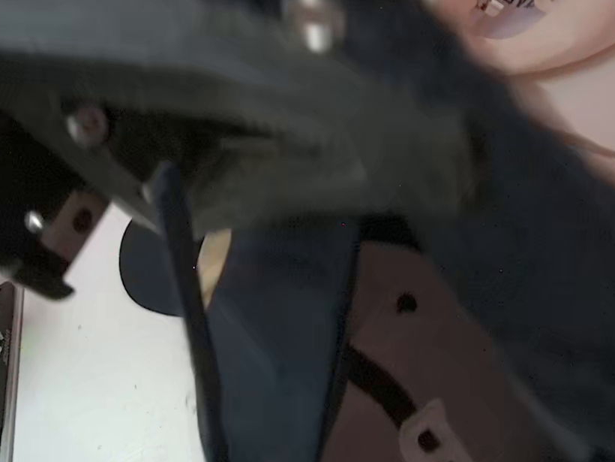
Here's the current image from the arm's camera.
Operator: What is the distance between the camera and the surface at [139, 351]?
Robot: About 44.3 centimeters.
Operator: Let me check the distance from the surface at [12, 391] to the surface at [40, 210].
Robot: About 44.2 centimeters.
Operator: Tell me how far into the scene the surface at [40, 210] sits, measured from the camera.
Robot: About 11.6 centimeters.
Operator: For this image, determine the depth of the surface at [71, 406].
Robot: About 42.8 centimeters.
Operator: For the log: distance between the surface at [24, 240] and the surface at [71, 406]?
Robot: About 37.4 centimeters.
